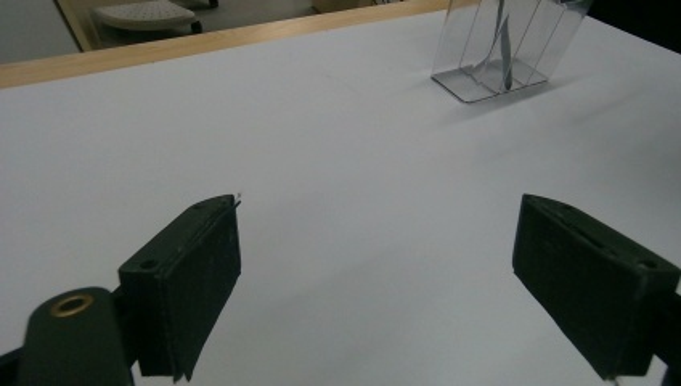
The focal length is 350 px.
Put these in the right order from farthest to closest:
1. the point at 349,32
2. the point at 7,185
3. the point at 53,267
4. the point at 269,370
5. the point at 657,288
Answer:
the point at 349,32
the point at 7,185
the point at 53,267
the point at 269,370
the point at 657,288

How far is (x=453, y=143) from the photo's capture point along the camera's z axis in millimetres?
295

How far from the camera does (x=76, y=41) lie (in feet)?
3.72

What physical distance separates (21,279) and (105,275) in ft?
0.14

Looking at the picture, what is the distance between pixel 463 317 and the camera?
192 millimetres

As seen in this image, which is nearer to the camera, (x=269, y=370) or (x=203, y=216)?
(x=203, y=216)

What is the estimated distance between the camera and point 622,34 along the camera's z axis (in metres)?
0.48

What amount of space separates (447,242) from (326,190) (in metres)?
0.09

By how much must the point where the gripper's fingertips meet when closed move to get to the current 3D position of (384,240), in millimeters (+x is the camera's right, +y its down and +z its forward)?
(18, 23, 111)

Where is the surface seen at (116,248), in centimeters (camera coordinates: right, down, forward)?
(-13.5, 3.3, 20.8)

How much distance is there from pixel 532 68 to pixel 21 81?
0.51 metres

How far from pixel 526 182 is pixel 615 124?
146 mm

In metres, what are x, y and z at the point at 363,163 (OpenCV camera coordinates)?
(0.018, -0.023, 0.272)

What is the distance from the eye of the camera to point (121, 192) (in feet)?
0.78

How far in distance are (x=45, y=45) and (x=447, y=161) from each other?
138.2 centimetres

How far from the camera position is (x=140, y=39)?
5.293 ft

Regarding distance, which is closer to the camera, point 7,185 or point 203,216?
point 203,216

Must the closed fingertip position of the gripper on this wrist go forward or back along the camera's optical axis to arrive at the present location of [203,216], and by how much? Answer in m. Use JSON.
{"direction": "back", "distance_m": 0.031}

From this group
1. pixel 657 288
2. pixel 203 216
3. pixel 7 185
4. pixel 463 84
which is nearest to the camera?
pixel 657 288

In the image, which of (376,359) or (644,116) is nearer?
(376,359)

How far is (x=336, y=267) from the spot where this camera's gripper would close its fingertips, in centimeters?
10.3

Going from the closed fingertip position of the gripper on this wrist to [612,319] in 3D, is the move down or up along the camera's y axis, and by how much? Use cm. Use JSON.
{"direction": "down", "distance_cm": 1.7}

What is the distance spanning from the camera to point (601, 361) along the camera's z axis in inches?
2.79

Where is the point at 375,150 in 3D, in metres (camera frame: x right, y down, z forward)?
(0.027, -0.034, 0.282)

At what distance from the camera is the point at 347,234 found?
8.88 inches

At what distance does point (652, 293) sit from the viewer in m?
0.06

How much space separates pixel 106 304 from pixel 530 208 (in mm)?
96
